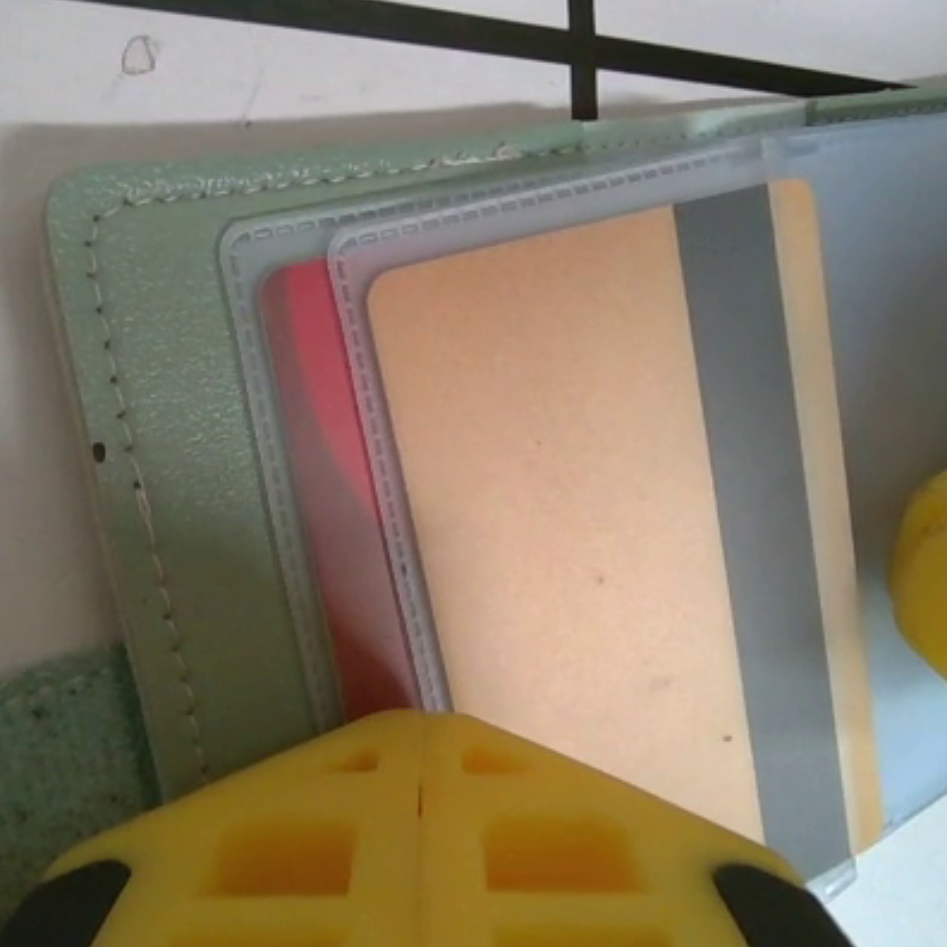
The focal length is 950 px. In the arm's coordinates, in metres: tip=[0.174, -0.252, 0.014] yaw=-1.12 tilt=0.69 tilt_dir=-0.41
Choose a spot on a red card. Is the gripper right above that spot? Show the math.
Red card: pixel (328, 481)
Where the gripper would land: (387, 737)
Error right in the image ≈ -0.011 m
Error up in the image ≈ 0.028 m
Image right, in the arm's axes = (cos(yaw), sin(yaw)) = (cos(-1.12), sin(-1.12)) = (0.436, -0.900)
Image up, in the arm's axes = (-sin(yaw), cos(yaw)) = (0.900, 0.436)
Move = error right × image right + error up × image up = -0.011 × (0.436, -0.900) + 0.028 × (0.900, 0.436) = (0.020, 0.022) m
Target = tip + move = (0.174, -0.252) + (0.020, 0.022) = (0.194, -0.230) m
Distance to move = √(0.020² + 0.022²) = 0.030 m
Lined up (within 0.02 m)? 0.030 ≥ 0.02, so no
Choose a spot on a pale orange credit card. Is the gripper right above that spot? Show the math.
Pale orange credit card: pixel (579, 505)
Where the gripper would land: (387, 737)
Error right in the image ≈ 0.017 m
Error up in the image ≈ 0.024 m
Image right, in the arm's axes = (cos(yaw), sin(yaw)) = (cos(-1.12), sin(-1.12)) = (0.436, -0.900)
Image up, in the arm's axes = (-sin(yaw), cos(yaw)) = (0.900, 0.436)
Move = error right × image right + error up × image up = 0.017 × (0.436, -0.900) + 0.024 × (0.900, 0.436) = (0.029, -0.005) m
Target = tip + move = (0.174, -0.252) + (0.029, -0.005) = (0.203, -0.257) m
Distance to move = √(0.029² + (-0.005)²) = 0.029 m
Lined up (within 0.02 m)? 0.029 ≥ 0.02, so no
